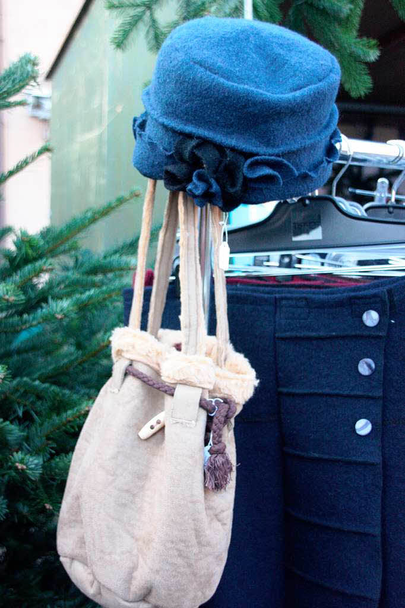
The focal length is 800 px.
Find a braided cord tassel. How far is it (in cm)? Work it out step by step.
Pixel: (218, 449)
Endpoints: (216, 491), (223, 401)
Size in pixels = sqrt((223 - 216)^2 + (491 - 401)^2) = 90 px
Actual size: about 10.8 cm
Distance from the camera = focal length * actual size / size in pixels = 800 * 10.8 / 90 = 96.0 cm
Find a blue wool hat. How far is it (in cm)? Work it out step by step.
Pixel: (238, 114)
Endpoints: (132, 124), (335, 104)
Size in pixels = sqrt((335 - 132)^2 + (124 - 104)^2) = 204 px
Actual size: about 24.3 cm
Distance from the camera = focal length * actual size / size in pixels = 800 * 24.3 / 204 = 95.3 cm
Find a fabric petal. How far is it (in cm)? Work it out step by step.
Pixel: (269, 168)
Endpoints: (243, 166), (296, 171)
Size in pixels = sqrt((296 - 243)^2 + (171 - 166)^2) = 53 px
Actual size: about 6.3 cm
Distance from the camera = focal length * actual size / size in pixels = 800 * 6.3 / 53 = 95.1 cm
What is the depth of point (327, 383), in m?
1.10
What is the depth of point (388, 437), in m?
1.07
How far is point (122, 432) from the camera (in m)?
1.00
